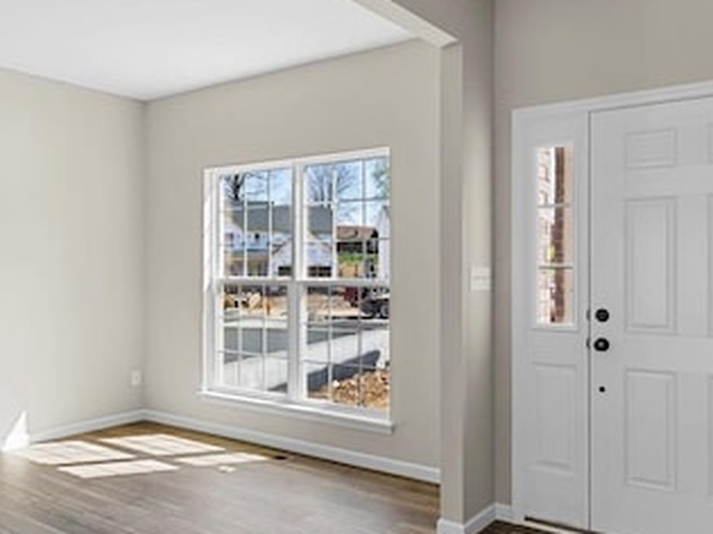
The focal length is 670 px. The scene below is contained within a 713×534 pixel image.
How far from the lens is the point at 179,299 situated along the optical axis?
560 centimetres

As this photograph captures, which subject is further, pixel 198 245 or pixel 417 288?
pixel 198 245

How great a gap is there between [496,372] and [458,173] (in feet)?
3.47

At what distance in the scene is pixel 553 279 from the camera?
3.29 meters

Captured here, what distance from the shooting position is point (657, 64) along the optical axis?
297 centimetres

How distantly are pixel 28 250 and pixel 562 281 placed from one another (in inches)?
154

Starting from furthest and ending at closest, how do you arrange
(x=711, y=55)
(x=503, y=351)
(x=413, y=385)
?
1. (x=413, y=385)
2. (x=503, y=351)
3. (x=711, y=55)

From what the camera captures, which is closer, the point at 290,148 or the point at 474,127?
the point at 474,127

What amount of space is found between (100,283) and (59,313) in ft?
1.32

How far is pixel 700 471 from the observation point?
9.43ft

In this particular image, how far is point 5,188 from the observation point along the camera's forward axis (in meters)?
4.96

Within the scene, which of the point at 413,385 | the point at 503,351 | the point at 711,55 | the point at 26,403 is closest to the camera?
the point at 711,55

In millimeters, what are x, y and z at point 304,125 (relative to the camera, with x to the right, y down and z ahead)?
(-358, -996, 4745)

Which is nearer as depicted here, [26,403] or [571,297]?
[571,297]

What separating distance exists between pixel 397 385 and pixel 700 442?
1.88 metres

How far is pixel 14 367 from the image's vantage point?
5024 millimetres

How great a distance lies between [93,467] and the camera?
448cm

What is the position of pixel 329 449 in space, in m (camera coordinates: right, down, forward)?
(-0.18, 1.24, 4.58)

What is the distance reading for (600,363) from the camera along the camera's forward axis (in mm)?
3139

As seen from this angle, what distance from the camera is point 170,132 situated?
5646 mm

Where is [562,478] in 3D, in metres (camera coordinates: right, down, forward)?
(1.02, 1.04, 3.24)

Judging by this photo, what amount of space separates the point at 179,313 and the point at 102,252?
787 mm

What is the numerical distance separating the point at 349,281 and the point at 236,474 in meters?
1.45
